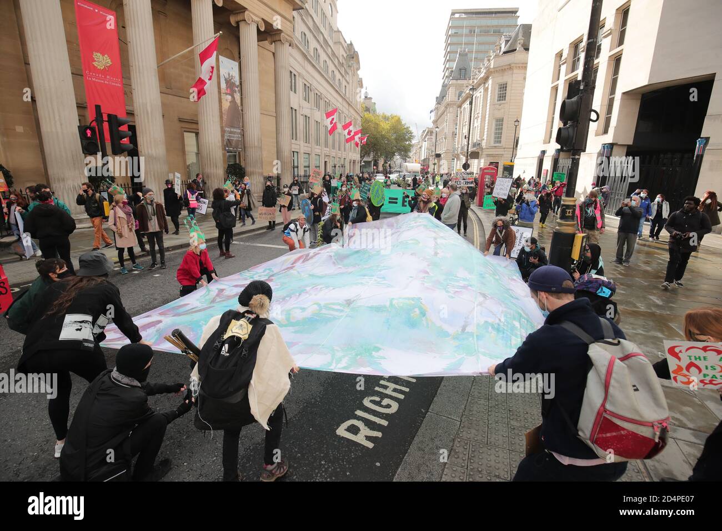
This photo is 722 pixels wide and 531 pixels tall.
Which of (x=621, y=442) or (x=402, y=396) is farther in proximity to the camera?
(x=402, y=396)

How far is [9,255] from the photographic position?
1026cm

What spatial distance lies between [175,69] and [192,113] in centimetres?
259

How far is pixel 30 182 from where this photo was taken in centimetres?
1479

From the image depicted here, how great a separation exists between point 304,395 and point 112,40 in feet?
54.5

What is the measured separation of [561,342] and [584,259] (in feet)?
15.4

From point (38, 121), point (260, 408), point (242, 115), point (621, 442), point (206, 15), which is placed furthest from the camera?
point (242, 115)

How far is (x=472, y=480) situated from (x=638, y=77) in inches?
938

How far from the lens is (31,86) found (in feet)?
48.1

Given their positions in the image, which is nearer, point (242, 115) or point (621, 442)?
point (621, 442)

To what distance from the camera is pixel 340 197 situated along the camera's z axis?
18.0 metres

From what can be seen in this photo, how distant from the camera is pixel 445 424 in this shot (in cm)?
382

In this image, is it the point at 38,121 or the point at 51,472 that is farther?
the point at 38,121

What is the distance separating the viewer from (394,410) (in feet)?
13.4

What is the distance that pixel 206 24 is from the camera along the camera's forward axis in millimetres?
19656

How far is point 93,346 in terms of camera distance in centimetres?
328

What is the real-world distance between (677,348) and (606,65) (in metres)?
26.9

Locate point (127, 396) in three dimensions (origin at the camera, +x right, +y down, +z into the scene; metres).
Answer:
(-1.80, 1.01, 2.71)

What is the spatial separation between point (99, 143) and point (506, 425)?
39.2ft

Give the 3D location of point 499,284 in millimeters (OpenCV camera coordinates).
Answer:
(2063, 277, 5215)

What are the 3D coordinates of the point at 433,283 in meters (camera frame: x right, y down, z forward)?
(0.98, 0.24, 4.74)

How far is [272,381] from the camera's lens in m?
2.78

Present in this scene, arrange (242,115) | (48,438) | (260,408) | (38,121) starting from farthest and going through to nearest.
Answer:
1. (242,115)
2. (38,121)
3. (48,438)
4. (260,408)
